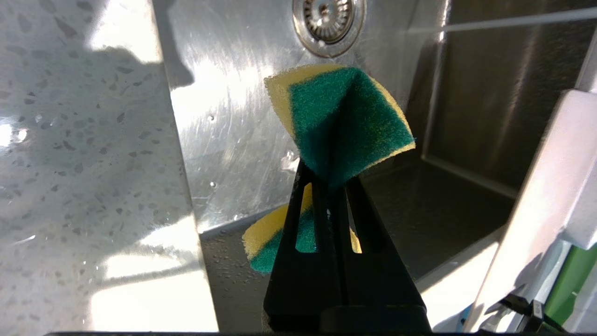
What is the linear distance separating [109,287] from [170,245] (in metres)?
0.03

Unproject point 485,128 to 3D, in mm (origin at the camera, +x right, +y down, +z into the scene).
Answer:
(305, -72, 490)

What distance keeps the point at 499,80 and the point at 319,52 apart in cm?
28.4

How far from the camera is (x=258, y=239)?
0.416 ft

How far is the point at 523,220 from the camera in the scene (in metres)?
0.40

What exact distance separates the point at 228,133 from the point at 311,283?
0.32 meters

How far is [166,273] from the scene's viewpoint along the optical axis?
14.5cm

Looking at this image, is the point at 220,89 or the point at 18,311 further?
the point at 220,89

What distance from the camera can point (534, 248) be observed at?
1.600 ft

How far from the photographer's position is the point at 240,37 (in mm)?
339

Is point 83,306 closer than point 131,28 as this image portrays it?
No

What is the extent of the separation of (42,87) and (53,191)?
0.120 ft

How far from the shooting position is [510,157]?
18.59 inches

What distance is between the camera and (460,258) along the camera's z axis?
0.37 meters

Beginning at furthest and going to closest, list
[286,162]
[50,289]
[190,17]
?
[286,162] → [190,17] → [50,289]

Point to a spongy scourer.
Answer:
(340,121)

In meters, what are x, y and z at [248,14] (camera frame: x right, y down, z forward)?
(-0.055, -0.176, 0.336)

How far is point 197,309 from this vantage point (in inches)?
6.42
